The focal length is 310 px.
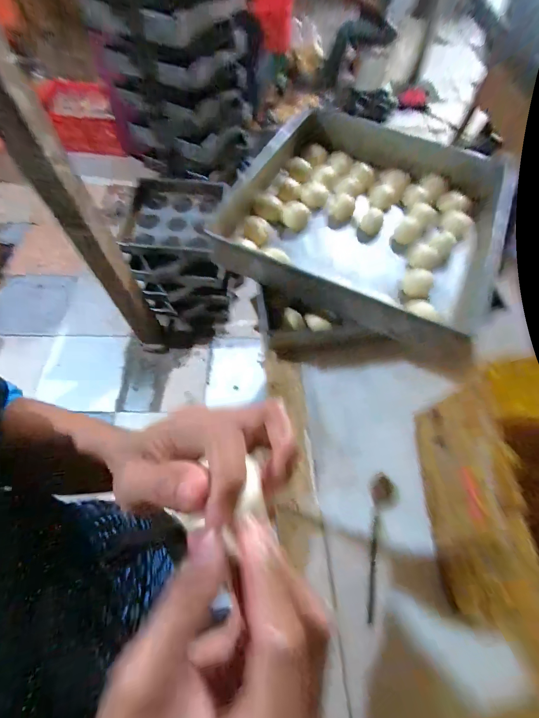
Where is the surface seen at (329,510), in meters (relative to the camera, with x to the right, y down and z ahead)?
(0.090, 0.227, 0.463)

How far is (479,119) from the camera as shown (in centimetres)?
171.7

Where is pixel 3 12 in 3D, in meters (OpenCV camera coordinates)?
(-0.160, -0.208, 0.185)

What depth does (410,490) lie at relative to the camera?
0.46 meters

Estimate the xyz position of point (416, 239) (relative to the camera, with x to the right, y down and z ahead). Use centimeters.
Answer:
(26.3, -21.5, 55.3)

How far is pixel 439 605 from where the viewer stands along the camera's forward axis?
39.6 cm

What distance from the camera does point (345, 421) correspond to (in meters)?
0.53

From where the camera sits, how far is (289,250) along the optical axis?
0.54m

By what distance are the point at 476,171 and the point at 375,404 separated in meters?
0.49

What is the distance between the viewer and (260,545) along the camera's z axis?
0.14 metres

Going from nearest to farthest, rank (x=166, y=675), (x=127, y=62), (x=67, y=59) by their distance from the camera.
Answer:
(x=166, y=675), (x=127, y=62), (x=67, y=59)

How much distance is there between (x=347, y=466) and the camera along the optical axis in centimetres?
49.7

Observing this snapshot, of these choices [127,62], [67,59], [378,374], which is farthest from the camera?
[378,374]

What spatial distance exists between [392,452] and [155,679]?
1.460ft

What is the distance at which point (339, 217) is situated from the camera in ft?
1.93

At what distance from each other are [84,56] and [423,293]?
1.573 feet

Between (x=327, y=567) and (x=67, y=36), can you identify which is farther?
(x=327, y=567)

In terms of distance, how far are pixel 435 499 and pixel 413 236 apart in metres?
0.44

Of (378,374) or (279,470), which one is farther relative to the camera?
(378,374)

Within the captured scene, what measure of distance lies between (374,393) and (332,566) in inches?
10.63

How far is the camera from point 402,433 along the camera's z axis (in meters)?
0.50

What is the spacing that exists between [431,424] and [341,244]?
1.113ft

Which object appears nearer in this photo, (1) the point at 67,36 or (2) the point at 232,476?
(2) the point at 232,476
